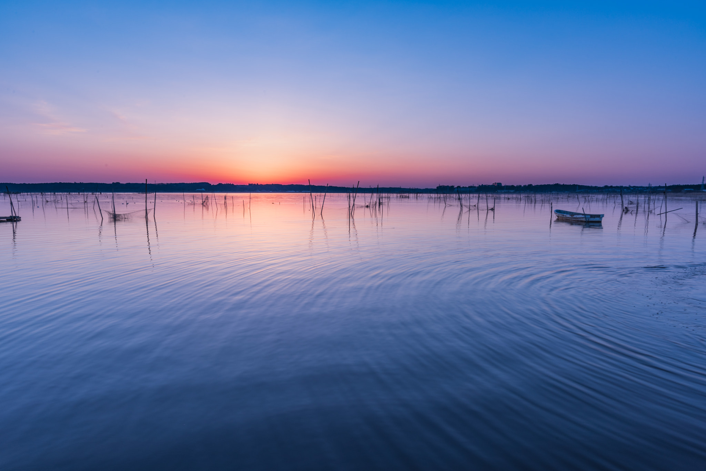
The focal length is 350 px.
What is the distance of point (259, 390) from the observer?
357 cm

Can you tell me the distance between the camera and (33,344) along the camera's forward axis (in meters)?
4.65

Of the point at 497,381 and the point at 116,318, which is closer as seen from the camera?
the point at 497,381

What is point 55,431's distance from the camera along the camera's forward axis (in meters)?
2.96

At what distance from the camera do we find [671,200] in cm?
5384

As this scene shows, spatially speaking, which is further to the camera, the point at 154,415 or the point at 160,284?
the point at 160,284

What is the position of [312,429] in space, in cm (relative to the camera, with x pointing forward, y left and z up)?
(297, 35, -166)

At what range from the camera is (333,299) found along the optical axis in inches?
262

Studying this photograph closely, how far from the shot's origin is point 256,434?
2900 mm

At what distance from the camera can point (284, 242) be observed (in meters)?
14.3

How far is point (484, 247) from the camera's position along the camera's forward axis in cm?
1280

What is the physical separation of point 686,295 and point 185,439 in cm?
885

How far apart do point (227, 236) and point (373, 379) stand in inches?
543

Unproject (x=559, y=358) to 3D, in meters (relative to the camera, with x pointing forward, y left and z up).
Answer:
(4.16, -2.47, -1.48)

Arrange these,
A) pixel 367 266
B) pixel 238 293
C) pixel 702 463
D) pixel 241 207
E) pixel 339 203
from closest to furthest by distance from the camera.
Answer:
pixel 702 463 → pixel 238 293 → pixel 367 266 → pixel 241 207 → pixel 339 203

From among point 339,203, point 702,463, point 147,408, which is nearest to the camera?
point 702,463

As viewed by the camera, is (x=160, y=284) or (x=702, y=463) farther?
(x=160, y=284)

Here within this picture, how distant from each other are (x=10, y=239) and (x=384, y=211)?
2813cm

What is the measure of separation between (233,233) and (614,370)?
16.4 m

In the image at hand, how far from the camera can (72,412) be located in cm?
321

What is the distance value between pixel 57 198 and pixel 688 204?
102m

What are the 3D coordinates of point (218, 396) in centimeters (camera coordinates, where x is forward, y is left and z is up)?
(346, 134, -161)

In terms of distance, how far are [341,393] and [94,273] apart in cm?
827
